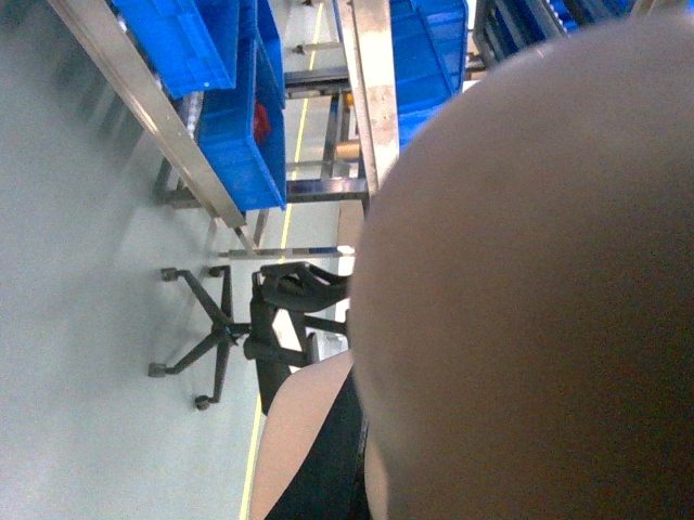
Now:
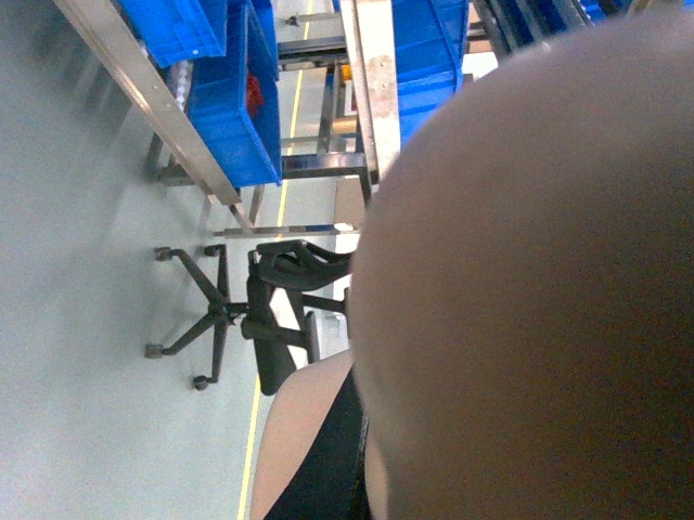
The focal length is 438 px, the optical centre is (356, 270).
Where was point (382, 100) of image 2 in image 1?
[383, 130]
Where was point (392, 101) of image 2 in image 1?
[392, 131]
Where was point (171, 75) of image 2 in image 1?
[183, 105]
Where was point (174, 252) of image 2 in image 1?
[180, 273]
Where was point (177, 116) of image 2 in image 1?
[187, 142]
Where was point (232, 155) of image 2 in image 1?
[239, 180]
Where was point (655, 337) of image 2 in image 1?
on the gripper
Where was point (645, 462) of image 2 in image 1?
on the gripper
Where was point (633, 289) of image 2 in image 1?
on the gripper
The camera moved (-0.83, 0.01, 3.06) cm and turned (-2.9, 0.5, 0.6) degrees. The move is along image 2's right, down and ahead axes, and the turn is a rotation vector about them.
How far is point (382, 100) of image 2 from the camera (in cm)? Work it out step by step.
In image 1: (383, 130)
Lens distortion: small
Corrected for the turn = (383, 130) rotated by (2.9, -0.5, -0.6) degrees = (378, 105)
Disparity in y = 105 - 100 = 5 px, too small to triangulate
Depth by eye ≈ 99.5 cm
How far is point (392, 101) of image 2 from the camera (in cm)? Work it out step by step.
In image 1: (392, 131)
Lens distortion: small
Corrected for the turn = (392, 131) rotated by (2.9, -0.5, -0.6) degrees = (387, 106)
Disparity in x = 387 - 392 = -5 px, too small to triangulate
Depth by eye ≈ 100.0 cm
